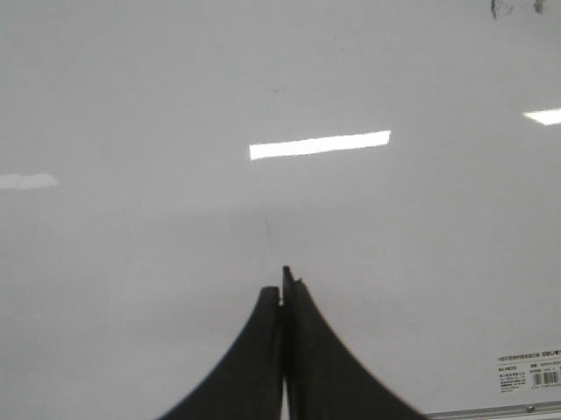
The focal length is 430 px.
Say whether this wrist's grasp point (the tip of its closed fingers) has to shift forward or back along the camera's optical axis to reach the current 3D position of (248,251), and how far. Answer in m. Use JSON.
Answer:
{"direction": "forward", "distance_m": 0.194}

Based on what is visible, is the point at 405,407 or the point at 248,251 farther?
the point at 248,251

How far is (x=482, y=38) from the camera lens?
30.1 cm

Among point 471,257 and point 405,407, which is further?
point 471,257

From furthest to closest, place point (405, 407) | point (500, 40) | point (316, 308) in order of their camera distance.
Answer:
point (500, 40) > point (316, 308) > point (405, 407)

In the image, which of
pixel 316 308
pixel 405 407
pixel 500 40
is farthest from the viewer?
pixel 500 40

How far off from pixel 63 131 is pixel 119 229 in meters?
0.082

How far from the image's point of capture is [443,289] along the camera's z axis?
1.009 ft

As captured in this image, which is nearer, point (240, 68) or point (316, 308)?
point (316, 308)

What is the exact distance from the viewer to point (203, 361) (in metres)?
0.315

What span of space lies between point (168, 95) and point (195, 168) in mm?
56

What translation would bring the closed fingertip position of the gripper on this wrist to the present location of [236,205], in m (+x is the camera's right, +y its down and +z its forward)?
(-0.035, -0.029, 0.193)

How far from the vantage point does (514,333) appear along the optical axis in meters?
0.311

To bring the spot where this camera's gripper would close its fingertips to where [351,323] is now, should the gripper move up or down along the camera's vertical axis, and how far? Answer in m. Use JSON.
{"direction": "down", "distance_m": 0.057}

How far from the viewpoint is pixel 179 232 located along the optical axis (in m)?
0.314

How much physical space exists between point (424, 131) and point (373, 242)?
8.6cm

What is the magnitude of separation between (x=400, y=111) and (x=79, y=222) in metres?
0.247

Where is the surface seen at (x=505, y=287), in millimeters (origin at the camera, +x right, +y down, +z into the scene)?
(157, 61, 306)

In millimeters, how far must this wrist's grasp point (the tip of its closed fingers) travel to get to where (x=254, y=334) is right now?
31

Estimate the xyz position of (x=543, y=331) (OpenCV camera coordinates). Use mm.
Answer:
(186, 94, 310)

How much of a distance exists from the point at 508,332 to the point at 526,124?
148 millimetres

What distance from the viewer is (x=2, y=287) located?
327 mm

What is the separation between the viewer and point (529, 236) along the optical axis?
30.2 centimetres

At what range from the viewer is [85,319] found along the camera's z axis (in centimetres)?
32.1

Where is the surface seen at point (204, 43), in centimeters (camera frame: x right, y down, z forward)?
(-5.7, -11.3, 30.8)

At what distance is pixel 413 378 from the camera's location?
31.2 cm

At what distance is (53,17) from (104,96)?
0.068 meters
